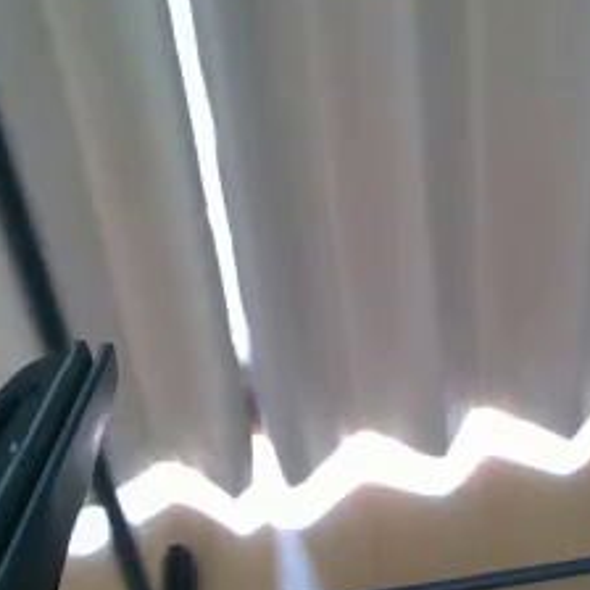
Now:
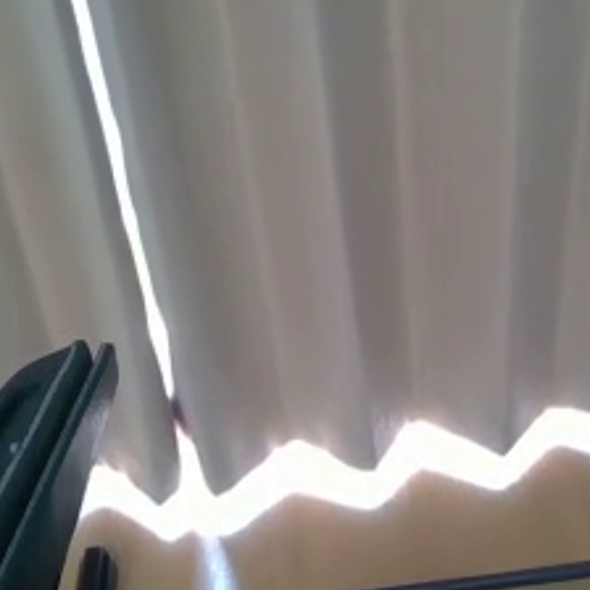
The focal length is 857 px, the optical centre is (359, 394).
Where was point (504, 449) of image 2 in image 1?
[570, 434]
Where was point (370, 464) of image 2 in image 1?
[440, 452]
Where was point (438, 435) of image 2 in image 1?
[505, 421]
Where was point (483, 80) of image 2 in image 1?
[567, 68]
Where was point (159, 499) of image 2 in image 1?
[234, 493]
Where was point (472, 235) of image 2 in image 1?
[550, 223]
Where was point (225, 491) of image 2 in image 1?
[300, 483]
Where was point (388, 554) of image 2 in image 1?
[467, 542]
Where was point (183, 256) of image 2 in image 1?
[265, 251]
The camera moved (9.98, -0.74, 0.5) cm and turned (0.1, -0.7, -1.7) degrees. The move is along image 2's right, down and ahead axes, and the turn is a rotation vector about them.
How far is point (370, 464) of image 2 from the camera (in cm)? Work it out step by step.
In image 1: (440, 452)
Lens distortion: small
Without the rotation = (440, 452) rotated by (-0.1, 0.7, 1.7) degrees = (449, 456)
Disparity in x = 449 − 370 = 79 px
Pixels from centre = 449 − 359 = 90 px
Depth = (focal length × move right − pixels from centre × move ahead) / disparity = (857 × 9.98 − 90 × 0.5) / 79 = (8552.86 − 45) / 79 = 8507.86 / 79 = 107.7 cm
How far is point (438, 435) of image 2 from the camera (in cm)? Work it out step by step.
In image 1: (505, 421)
Lens distortion: small
Without the rotation = (505, 421) rotated by (-0.1, 0.7, 1.7) degrees = (515, 427)
Disparity in x = 515 − 438 = 77 px
Pixels from centre = 515 − 359 = 156 px
Depth = (focal length × move right − pixels from centre × move ahead) / disparity = (857 × 9.98 − 156 × 0.5) / 77 = (8552.86 − 78) / 77 = 8474.86 / 77 = 110.1 cm
